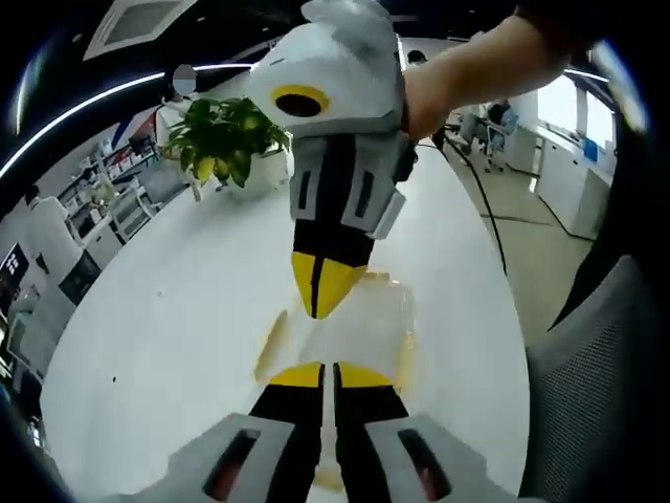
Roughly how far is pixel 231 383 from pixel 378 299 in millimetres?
207

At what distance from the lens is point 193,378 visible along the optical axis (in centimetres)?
21.5

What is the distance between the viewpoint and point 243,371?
22.1cm

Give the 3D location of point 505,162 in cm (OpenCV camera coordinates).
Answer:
(281.1, -155.3, 250.6)

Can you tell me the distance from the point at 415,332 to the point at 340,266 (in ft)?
0.49

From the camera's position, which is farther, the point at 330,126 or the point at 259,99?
the point at 330,126

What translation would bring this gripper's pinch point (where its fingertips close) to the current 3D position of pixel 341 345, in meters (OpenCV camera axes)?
(0.014, 0.045, 0.108)

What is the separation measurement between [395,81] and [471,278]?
271mm

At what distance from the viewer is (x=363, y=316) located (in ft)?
0.84

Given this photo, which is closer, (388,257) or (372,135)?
(372,135)

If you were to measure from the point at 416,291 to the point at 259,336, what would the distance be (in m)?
0.21

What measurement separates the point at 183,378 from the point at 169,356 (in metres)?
0.05

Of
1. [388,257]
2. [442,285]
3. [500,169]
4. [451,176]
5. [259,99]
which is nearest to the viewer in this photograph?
[259,99]

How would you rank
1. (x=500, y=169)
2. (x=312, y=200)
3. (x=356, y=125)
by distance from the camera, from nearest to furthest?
(x=356, y=125) < (x=312, y=200) < (x=500, y=169)

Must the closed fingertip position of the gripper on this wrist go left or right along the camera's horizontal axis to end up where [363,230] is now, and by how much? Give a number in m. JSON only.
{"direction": "right", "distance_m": 0.021}

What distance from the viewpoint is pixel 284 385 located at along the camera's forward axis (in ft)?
0.26

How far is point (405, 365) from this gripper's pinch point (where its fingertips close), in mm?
125

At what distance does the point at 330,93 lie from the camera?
0.08 metres

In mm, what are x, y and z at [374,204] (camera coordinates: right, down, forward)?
(24, -30, 120)

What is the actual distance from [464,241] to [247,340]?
0.36 m

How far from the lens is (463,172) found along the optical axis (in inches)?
93.91

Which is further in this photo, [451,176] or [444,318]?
[451,176]

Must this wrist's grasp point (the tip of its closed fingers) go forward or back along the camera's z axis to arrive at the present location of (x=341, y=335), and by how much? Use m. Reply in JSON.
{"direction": "forward", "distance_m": 0.117}

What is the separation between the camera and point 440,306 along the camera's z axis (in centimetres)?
24.4

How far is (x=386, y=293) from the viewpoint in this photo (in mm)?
274

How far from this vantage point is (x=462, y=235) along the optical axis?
330mm

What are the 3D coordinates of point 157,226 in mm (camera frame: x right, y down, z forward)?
(-660, -122, 645)
